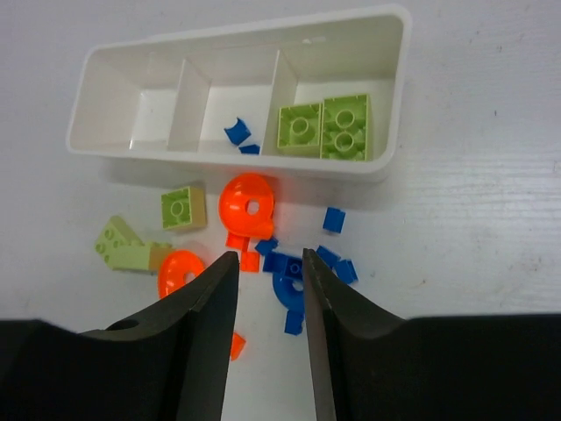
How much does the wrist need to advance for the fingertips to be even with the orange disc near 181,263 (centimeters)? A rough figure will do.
Approximately 7 centimeters.

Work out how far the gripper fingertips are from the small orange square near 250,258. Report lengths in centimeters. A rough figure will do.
13 centimeters in a straight line.

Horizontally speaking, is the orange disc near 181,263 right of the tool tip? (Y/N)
N

